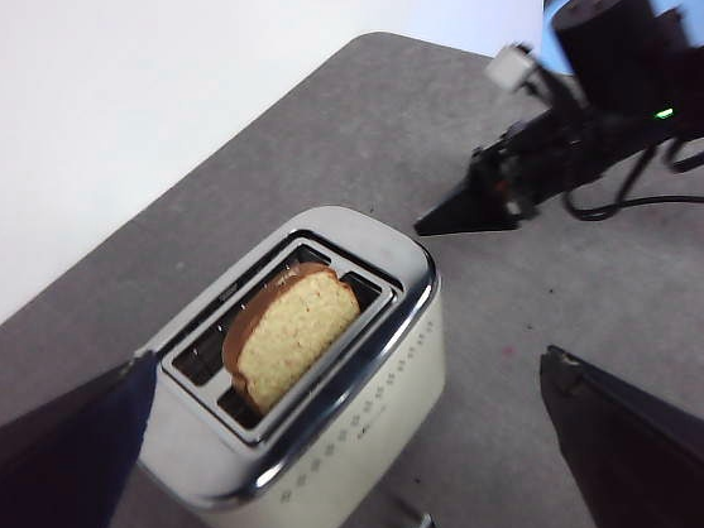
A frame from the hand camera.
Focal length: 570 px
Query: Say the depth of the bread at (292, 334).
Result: It's about 39.6 cm away.
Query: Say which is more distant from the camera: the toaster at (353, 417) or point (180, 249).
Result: Point (180, 249) is the more distant one.
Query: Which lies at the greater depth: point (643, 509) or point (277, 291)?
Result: Point (277, 291), I'd say.
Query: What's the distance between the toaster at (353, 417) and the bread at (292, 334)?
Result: Best guess: 7.2 cm.
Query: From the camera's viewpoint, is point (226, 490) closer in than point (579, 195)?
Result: Yes.
